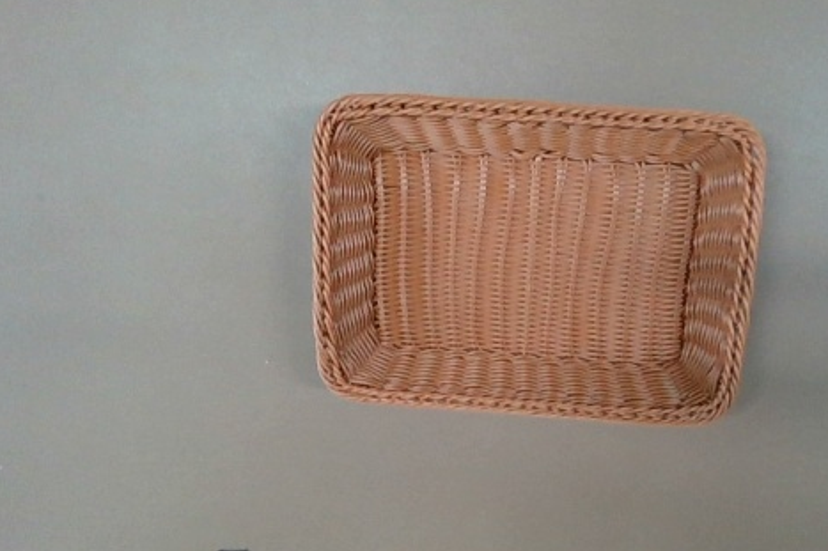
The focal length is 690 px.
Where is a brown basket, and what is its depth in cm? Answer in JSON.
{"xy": [531, 257], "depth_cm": 59.6}
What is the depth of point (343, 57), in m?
0.573
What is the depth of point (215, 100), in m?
0.587
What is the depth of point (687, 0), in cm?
54.9
